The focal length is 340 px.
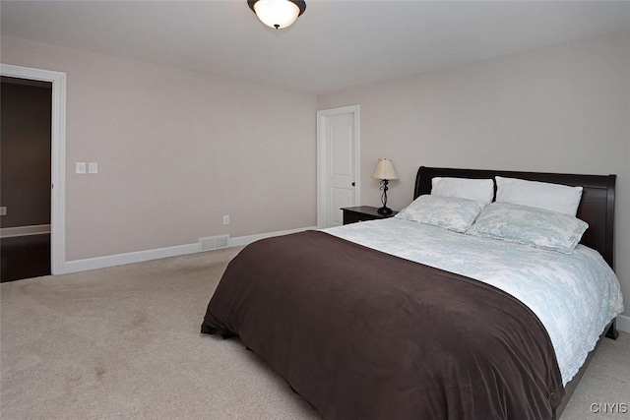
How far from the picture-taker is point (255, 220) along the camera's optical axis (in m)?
5.00

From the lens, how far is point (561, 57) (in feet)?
9.43

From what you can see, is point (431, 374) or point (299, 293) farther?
point (299, 293)

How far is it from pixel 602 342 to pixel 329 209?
12.2ft

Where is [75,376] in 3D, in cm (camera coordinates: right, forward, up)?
(-135, 191, -93)

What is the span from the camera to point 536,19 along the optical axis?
2451 mm

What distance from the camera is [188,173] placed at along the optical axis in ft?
14.2

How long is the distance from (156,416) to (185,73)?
3786 millimetres

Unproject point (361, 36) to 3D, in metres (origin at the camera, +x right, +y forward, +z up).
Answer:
(0.40, 2.92, 1.48)

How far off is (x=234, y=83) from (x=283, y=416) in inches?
162

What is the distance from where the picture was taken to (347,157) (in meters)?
5.11

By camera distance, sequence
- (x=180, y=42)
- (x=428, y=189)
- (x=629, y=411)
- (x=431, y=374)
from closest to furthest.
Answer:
(x=431, y=374) < (x=629, y=411) < (x=180, y=42) < (x=428, y=189)

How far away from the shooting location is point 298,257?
2.05 meters

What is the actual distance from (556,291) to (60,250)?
14.0 ft

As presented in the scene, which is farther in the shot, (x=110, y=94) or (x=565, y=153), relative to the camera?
(x=110, y=94)

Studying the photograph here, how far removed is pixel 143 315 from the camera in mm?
2678

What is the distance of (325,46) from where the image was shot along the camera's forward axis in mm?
3182

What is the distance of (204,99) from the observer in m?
4.37

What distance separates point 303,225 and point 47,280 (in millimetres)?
3317

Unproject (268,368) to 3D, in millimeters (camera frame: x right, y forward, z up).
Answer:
(-280, 2039, -949)

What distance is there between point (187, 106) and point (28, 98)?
333 centimetres

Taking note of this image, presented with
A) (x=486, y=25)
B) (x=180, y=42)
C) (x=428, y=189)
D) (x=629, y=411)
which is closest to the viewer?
(x=629, y=411)
